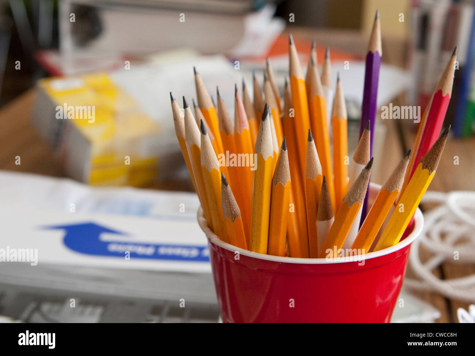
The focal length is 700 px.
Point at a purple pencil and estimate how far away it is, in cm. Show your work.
Position in the image: (371, 90)
Endpoints: (361, 223), (376, 10)
Size in pixels = sqrt((376 - 361)^2 + (223 - 10)^2) = 214 px
Physical size: about 10.2 cm
Depth = focal length * physical size / size in pixels = 700 * 10.2 / 214 = 33.4 cm
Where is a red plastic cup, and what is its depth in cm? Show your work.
Position in the image: (308, 282)
Endpoints: (215, 286), (401, 280)
Size in pixels = sqrt((401 - 215)^2 + (286 - 280)^2) = 186 px
Physical size: about 8.6 cm
Depth = focal length * physical size / size in pixels = 700 * 8.6 / 186 = 32.4 cm
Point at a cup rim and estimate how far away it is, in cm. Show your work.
Position in the image: (316, 261)
Endpoints: (210, 242), (419, 234)
Size in pixels = sqrt((419 - 210)^2 + (242 - 234)^2) = 209 px
Physical size: about 9.4 cm
Depth = focal length * physical size / size in pixels = 700 * 9.4 / 209 = 31.5 cm
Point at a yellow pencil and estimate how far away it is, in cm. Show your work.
Position in the image: (261, 186)
Endpoints: (259, 251), (266, 104)
Size in pixels = sqrt((266 - 259)^2 + (251 - 104)^2) = 147 px
Physical size: about 6.4 cm
Depth = focal length * physical size / size in pixels = 700 * 6.4 / 147 = 30.5 cm
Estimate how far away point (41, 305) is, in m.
0.41
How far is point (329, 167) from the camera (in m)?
0.34
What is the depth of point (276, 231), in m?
0.31
